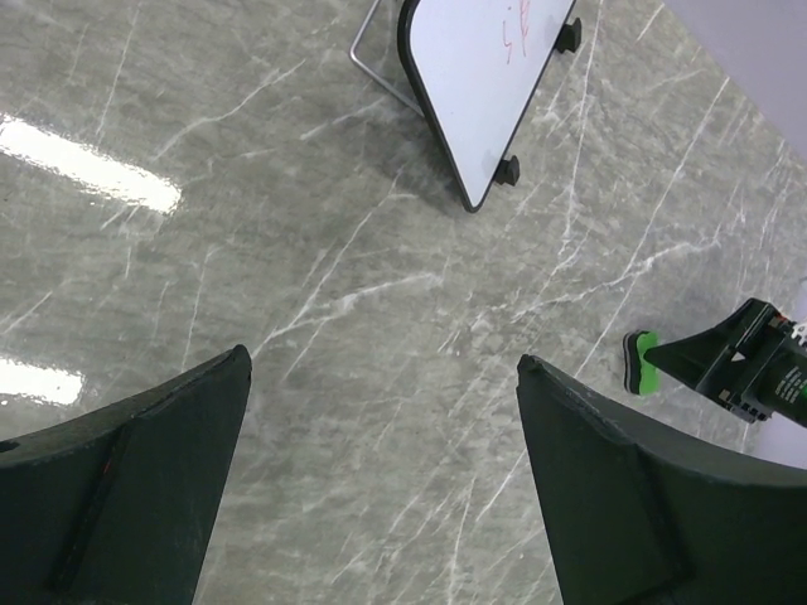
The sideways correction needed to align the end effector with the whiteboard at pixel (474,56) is 1.9 inches right.
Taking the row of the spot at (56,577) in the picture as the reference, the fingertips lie above it.
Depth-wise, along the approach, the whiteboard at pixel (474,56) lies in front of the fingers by 9.5 inches.
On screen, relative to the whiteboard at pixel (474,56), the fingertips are lower.
